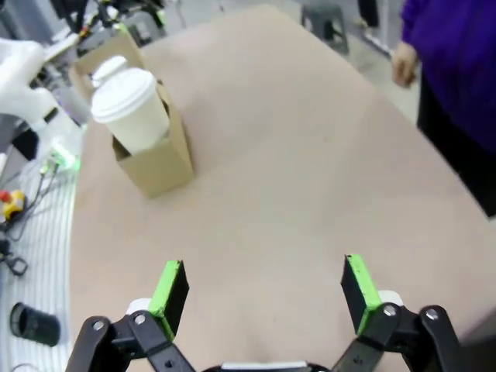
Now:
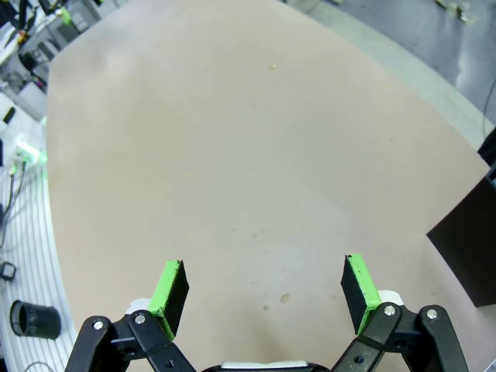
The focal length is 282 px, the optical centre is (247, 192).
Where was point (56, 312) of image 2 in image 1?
[58, 322]
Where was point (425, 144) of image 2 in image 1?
[468, 252]
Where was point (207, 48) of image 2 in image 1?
[262, 97]
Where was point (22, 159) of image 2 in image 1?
[56, 161]
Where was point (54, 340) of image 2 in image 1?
[51, 348]
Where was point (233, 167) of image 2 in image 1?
[266, 242]
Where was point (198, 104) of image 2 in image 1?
[242, 160]
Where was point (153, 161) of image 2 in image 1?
[184, 213]
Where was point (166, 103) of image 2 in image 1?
[209, 151]
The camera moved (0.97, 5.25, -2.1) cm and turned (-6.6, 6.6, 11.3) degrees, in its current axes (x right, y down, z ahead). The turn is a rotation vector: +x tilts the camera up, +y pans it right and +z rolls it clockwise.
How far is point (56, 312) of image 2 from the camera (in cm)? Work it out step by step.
Same point in image 1: (58, 322)
Lens distortion: too large to triangulate
Estimated depth ≈ 49.2 cm
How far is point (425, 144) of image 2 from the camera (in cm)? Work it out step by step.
Same point in image 1: (468, 252)
Lens distortion: too large to triangulate
Estimated depth ≈ 31.3 cm
